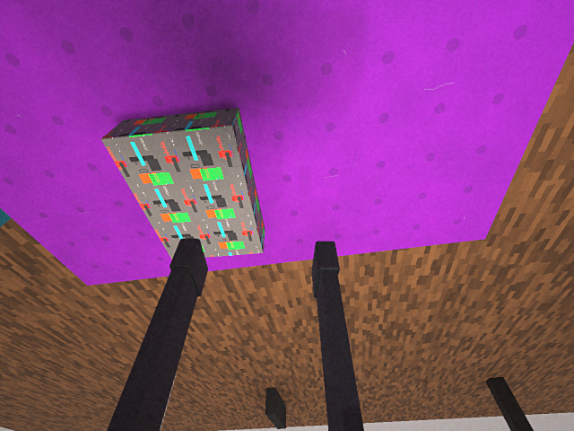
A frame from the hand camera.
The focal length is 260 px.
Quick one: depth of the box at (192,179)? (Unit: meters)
0.270 meters
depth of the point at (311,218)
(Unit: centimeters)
36.8 centimeters
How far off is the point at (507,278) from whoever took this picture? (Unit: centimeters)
151.8 centimeters
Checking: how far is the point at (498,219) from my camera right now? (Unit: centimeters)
122.1 centimeters
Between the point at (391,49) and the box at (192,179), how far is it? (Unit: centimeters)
22.3 centimeters
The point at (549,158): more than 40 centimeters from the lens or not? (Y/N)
Y
